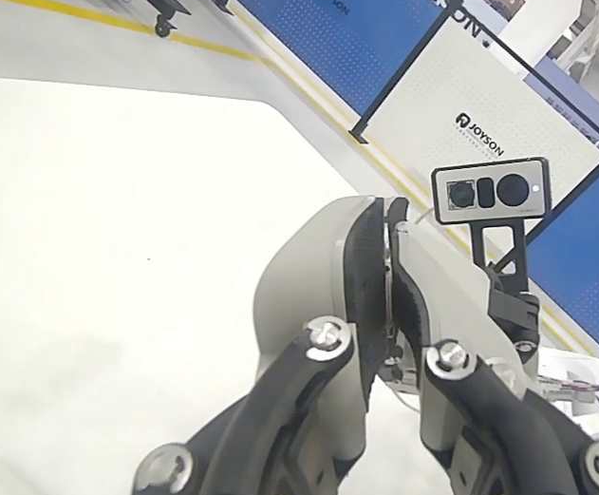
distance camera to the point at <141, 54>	221.6 cm
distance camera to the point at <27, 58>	170.9 cm
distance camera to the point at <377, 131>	315.9 cm
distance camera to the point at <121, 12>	239.5 cm
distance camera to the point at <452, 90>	283.2 cm
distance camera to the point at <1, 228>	31.9 cm
